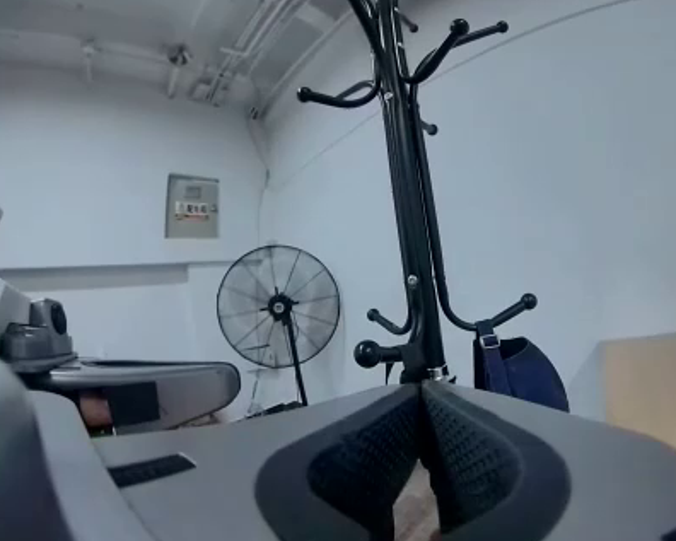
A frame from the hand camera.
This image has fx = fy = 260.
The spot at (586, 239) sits 0.683 meters from the camera.
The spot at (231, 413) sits 2.527 meters from the camera.
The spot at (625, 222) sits 0.556 meters from the camera.
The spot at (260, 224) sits 2.875 meters from the camera.
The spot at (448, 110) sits 1.135 meters from the camera.
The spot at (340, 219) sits 1.888 meters from the camera.
